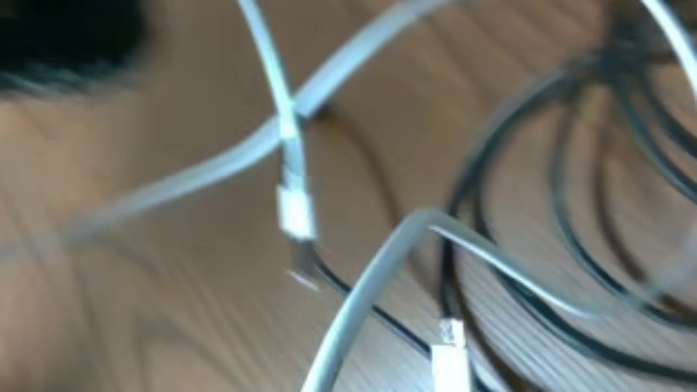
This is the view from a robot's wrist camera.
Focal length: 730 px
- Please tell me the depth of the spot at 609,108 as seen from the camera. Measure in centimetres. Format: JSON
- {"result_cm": 29.0}
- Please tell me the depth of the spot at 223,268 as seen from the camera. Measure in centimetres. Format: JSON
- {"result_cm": 38.7}
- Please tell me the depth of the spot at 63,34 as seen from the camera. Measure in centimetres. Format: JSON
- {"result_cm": 12.4}
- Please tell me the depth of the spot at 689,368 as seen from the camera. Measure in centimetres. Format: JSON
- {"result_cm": 26.2}
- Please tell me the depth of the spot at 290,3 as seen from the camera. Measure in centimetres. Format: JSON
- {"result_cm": 38.6}
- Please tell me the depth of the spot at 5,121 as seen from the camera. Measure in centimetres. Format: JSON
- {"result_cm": 52.9}
